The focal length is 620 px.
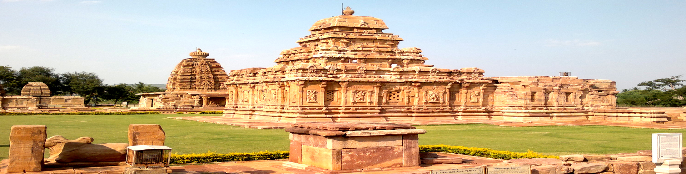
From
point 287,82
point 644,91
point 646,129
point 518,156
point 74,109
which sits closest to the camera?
point 518,156

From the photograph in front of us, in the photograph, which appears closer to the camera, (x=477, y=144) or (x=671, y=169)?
(x=671, y=169)

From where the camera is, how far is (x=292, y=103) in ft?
86.4

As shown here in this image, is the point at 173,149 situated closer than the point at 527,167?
No

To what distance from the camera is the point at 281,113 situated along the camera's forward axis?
27.0 metres

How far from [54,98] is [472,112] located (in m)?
29.5

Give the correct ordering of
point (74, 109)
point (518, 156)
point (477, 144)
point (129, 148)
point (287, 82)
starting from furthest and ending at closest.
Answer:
point (74, 109) > point (287, 82) > point (477, 144) > point (518, 156) > point (129, 148)

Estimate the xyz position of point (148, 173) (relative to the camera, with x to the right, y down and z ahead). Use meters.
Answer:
(-2.72, 1.21, 8.67)

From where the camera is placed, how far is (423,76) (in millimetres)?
28922

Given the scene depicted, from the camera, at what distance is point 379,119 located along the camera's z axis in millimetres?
27312

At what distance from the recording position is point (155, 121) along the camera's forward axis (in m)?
27.0

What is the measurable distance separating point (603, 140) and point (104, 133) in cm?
1447

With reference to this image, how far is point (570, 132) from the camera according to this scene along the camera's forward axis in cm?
2077

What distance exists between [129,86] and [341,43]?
5301cm

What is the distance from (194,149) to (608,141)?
35.4ft

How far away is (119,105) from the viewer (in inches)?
2657

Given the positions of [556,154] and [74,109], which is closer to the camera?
[556,154]

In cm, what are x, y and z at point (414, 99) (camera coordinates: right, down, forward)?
(335, 59, 2873)

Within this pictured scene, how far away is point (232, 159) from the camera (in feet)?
38.2

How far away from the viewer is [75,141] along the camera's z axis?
33.4 ft

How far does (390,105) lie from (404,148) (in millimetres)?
17653

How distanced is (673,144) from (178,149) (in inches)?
388

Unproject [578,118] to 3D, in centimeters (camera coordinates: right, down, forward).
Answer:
(1140, 153, 2994)
